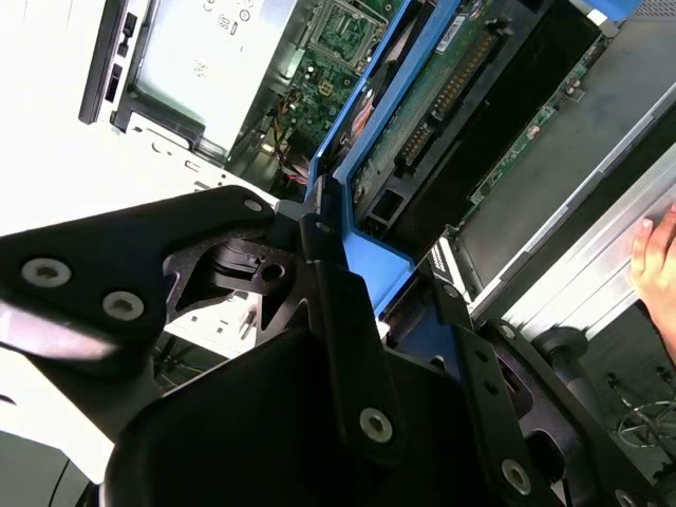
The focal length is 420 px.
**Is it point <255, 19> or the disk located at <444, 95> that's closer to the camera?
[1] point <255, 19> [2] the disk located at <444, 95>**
2

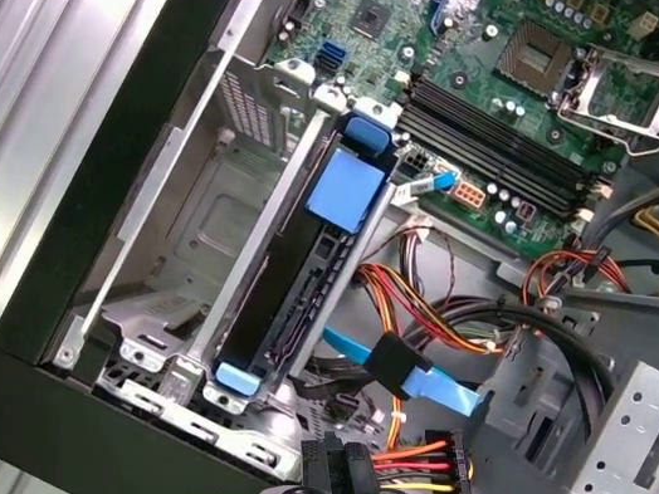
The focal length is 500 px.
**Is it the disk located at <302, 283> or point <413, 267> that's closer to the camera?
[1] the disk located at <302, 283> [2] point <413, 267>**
1

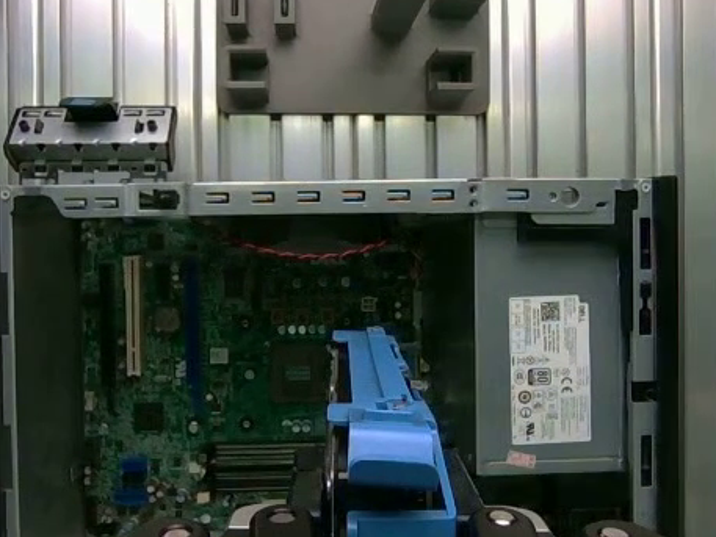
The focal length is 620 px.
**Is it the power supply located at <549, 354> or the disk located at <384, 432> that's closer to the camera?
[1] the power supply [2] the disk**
2

